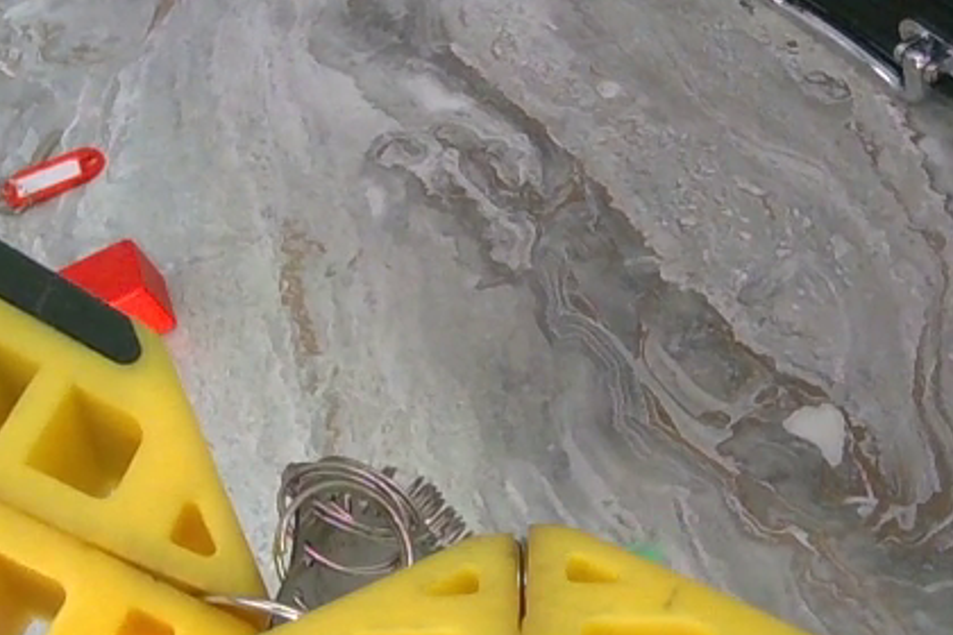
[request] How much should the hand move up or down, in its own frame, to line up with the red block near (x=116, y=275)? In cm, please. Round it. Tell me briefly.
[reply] You'd move 8 centimeters down.
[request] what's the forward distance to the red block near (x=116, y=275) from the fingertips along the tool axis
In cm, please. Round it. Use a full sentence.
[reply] In the pointing direction, the distance still to close between the jaws and the red block near (x=116, y=275) is 23 centimeters.
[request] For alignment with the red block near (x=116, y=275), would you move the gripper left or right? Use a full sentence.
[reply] Relative to the gripper, the red block near (x=116, y=275) is on the left.
